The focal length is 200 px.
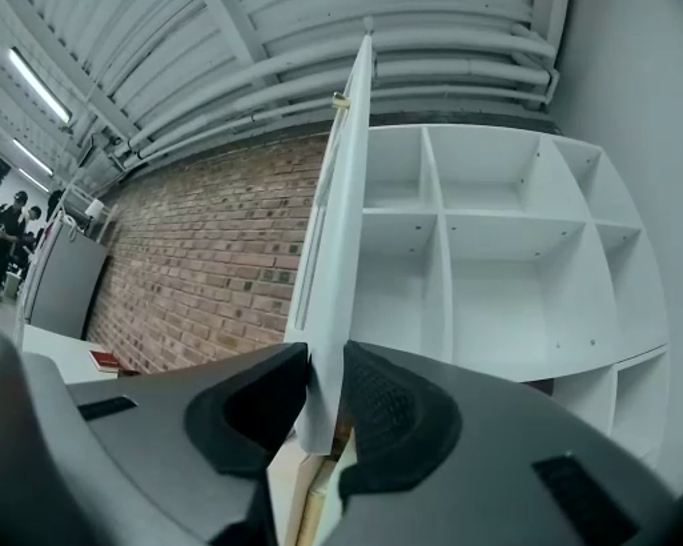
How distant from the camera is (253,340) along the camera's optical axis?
2.335 ft

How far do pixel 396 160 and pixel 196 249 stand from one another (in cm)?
105.5

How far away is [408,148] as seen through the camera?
1.826 ft

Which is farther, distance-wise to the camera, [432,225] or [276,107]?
[276,107]

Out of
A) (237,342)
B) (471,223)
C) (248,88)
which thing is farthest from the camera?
(248,88)

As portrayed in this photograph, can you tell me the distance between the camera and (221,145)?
1259 millimetres

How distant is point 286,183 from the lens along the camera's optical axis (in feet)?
3.070

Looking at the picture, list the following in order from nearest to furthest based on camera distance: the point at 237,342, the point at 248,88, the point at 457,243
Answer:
the point at 457,243
the point at 237,342
the point at 248,88

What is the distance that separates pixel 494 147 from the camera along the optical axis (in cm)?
48.1

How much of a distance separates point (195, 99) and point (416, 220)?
5.208 feet

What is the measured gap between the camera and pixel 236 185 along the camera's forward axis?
1021 mm

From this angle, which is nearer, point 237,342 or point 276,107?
point 237,342

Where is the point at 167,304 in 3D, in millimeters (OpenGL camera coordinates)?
(-908, -196, -855)

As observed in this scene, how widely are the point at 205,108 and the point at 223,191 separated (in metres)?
0.761

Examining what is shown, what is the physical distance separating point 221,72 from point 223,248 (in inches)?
56.13

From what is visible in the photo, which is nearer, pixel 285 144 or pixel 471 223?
pixel 471 223

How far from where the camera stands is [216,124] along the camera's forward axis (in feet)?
3.544

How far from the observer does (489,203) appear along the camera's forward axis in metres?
0.607

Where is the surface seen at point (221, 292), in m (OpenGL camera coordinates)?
(-0.523, -0.097, -0.807)

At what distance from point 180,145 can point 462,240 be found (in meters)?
2.051

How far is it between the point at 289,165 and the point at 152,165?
2141 mm

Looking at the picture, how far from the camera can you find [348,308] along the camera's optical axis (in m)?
0.115

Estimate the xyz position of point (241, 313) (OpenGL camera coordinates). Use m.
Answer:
(-0.395, -0.171, -0.755)
